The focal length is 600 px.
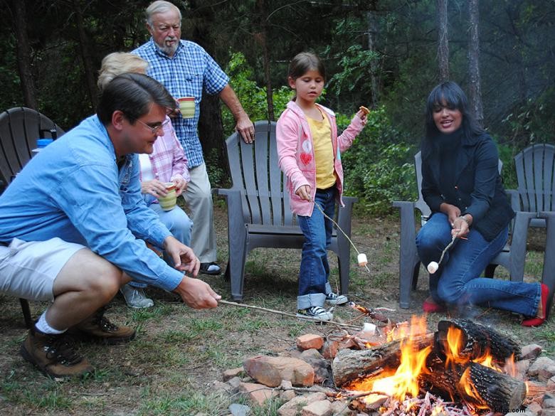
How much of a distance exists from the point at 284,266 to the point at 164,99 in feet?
9.11

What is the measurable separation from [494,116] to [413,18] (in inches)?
70.4

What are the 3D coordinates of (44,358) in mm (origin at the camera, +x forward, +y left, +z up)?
(2760, 1069, -692)

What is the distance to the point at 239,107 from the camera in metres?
4.65

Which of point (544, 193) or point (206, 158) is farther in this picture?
point (206, 158)

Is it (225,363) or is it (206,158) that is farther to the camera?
(206,158)

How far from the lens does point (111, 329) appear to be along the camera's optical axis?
3.21 m

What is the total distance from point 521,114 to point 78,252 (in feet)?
17.1

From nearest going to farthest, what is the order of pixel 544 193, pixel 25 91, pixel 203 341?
pixel 203 341
pixel 544 193
pixel 25 91

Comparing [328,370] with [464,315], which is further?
[464,315]

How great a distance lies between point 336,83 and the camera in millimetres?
14648

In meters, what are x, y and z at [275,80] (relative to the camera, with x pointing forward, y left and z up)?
(14.48, 0.04, 3.08)

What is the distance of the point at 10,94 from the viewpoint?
36.7 feet

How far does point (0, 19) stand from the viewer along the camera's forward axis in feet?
28.2

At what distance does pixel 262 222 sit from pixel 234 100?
3.21 ft

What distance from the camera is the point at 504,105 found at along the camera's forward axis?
652 cm

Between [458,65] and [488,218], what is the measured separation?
3.59m

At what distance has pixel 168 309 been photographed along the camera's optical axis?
149 inches

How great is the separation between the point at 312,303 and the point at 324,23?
5.51 meters

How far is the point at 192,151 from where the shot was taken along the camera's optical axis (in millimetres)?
4379

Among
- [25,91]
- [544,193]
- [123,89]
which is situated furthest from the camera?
[25,91]

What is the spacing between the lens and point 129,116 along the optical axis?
2.57m

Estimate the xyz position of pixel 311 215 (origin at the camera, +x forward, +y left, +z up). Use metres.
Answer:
(3.77, -0.21, -0.04)
